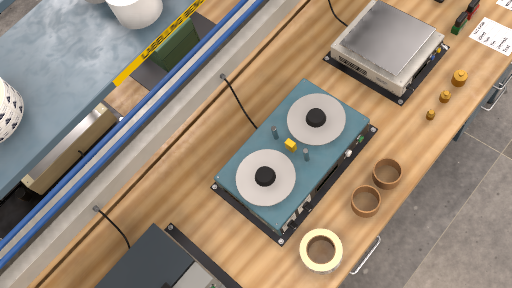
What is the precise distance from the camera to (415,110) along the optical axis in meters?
1.490

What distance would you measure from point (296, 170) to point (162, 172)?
46.0cm

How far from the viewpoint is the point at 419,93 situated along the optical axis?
59.54 inches

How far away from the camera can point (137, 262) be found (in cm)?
129.0

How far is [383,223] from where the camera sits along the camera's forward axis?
1357 millimetres

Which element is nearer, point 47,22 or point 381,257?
point 47,22

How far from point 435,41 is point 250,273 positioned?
3.049 ft

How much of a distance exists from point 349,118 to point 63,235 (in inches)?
35.33

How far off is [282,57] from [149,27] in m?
0.900

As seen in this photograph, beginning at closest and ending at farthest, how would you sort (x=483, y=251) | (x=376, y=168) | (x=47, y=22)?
1. (x=47, y=22)
2. (x=376, y=168)
3. (x=483, y=251)

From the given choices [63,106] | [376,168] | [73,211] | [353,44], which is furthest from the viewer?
[353,44]

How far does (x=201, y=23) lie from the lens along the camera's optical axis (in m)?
1.779

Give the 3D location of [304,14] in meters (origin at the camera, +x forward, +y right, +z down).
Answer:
(1.725, 0.179, -0.478)

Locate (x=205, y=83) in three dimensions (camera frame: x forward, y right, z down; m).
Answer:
(1.434, -0.155, -0.185)

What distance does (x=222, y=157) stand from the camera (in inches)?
60.37

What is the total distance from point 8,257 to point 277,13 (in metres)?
1.064

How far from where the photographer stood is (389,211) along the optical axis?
136.8 cm

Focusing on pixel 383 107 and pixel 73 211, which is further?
pixel 383 107

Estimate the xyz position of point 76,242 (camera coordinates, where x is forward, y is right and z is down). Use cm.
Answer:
(149.3, -57.3, 31.4)

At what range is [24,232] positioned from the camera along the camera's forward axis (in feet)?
4.329

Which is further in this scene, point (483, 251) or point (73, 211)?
point (483, 251)

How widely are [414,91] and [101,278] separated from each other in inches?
45.20

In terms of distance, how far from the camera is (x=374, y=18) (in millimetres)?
1546
